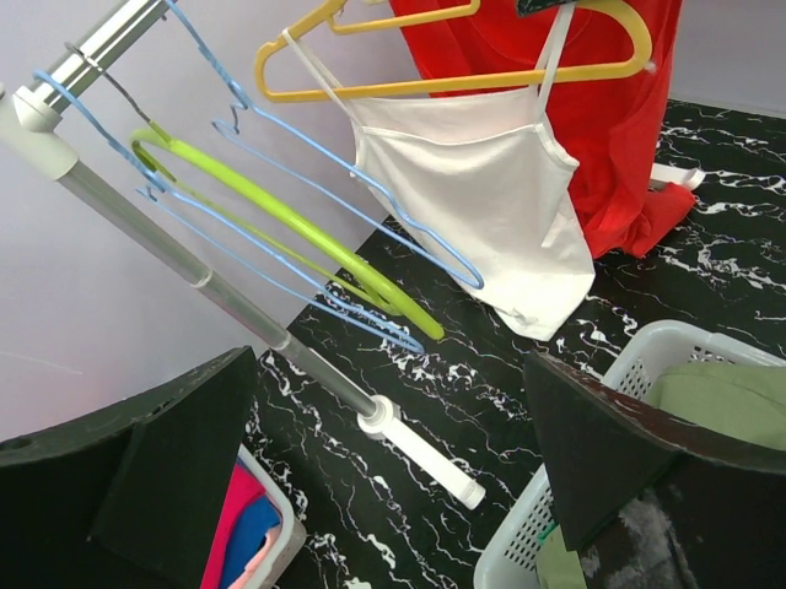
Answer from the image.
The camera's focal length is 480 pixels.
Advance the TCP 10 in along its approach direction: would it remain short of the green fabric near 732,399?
No

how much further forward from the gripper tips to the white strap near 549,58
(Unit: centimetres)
34.7 cm

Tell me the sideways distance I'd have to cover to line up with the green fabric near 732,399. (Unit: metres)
Right by 0.280 m

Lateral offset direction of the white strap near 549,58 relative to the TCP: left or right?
Right

